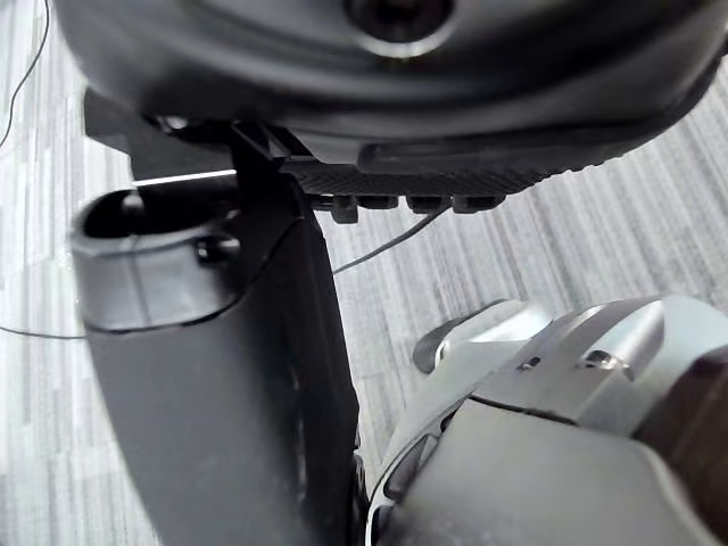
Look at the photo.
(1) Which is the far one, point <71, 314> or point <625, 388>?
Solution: point <71, 314>
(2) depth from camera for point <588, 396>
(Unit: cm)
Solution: 8.2
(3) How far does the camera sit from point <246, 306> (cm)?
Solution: 5.0
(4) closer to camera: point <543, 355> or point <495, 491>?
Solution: point <495, 491>
